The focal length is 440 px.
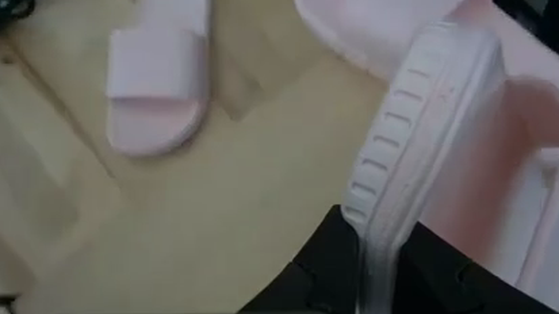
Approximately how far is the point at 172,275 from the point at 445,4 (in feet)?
1.137

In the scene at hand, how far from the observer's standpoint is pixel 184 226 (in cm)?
45.8

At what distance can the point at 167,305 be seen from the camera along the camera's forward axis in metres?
0.436

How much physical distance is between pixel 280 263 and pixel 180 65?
225 millimetres

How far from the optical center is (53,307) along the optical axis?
445 millimetres

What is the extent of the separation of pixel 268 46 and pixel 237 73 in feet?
0.161

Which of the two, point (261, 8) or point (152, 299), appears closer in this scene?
point (152, 299)

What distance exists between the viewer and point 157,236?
0.457 metres

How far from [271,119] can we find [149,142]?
0.421 ft

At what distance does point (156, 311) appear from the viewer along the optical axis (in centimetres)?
43.5

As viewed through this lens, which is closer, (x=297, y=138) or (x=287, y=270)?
(x=287, y=270)

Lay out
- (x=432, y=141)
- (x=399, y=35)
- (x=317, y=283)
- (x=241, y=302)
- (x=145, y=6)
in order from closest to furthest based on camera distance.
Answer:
(x=317, y=283) → (x=432, y=141) → (x=399, y=35) → (x=241, y=302) → (x=145, y=6)

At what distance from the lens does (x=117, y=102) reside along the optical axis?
0.471 m

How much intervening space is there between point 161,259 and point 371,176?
1.299 feet

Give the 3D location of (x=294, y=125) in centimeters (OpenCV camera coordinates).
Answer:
(1.7, -3.5, 48.1)

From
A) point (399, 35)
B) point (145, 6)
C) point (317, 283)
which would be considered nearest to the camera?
point (317, 283)

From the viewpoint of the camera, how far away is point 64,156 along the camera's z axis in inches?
19.54

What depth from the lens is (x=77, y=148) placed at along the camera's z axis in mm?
498

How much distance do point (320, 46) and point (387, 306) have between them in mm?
450

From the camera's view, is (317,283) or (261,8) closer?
(317,283)

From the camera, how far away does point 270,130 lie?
481mm

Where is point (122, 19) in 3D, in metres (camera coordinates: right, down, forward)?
(-0.186, -0.165, 0.546)

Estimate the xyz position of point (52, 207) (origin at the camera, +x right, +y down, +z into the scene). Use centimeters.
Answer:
(-23.3, 5.2, 47.9)
